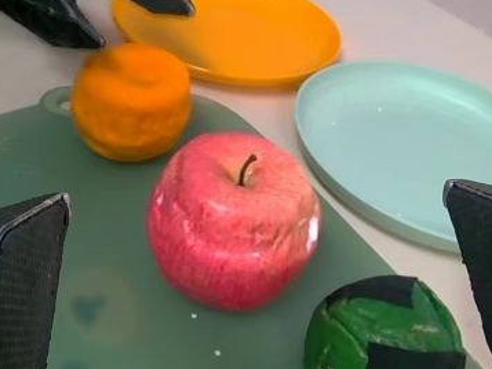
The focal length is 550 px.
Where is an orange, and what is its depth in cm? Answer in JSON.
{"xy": [130, 101], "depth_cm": 28.9}
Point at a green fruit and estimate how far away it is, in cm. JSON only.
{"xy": [383, 360], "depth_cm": 19.7}
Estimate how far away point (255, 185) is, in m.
0.23
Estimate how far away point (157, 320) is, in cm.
25.0
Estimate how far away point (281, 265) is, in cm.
22.6
